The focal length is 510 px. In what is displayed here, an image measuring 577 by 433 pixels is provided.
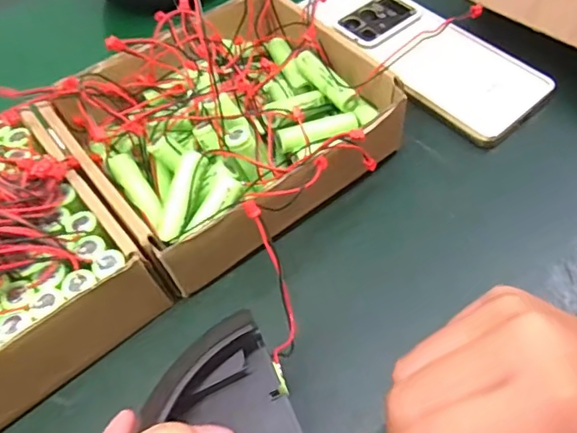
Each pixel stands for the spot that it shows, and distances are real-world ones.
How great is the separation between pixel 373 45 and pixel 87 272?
0.245m

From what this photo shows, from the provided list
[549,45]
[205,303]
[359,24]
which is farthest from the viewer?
[359,24]

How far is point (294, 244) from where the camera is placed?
0.304 metres

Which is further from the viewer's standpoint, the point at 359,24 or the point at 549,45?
the point at 359,24

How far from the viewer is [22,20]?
0.515 meters

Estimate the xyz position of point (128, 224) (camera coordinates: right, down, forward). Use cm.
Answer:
(-7.3, 0.3, 25.2)

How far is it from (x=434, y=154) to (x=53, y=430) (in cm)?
25.2

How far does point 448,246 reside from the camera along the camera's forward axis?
0.290m

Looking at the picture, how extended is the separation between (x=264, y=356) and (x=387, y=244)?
0.438 feet

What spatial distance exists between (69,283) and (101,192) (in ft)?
0.156

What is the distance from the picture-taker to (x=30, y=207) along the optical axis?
0.826 ft

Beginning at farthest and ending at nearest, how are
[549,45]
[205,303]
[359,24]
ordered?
[359,24] → [549,45] → [205,303]

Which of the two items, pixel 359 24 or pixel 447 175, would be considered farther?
pixel 359 24

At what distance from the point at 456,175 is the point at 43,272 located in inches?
8.94

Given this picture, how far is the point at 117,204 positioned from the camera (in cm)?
26.0

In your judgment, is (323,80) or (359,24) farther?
(359,24)

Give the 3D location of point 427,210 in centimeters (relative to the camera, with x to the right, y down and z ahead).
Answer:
(8.4, -0.4, 30.2)

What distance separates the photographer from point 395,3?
15.45 inches

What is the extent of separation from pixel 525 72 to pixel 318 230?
0.611ft

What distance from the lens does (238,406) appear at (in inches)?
7.16

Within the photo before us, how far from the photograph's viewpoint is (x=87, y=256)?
0.800 ft

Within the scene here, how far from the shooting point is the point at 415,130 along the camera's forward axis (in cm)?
33.1

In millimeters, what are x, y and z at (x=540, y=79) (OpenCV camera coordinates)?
(173, -95, 333)
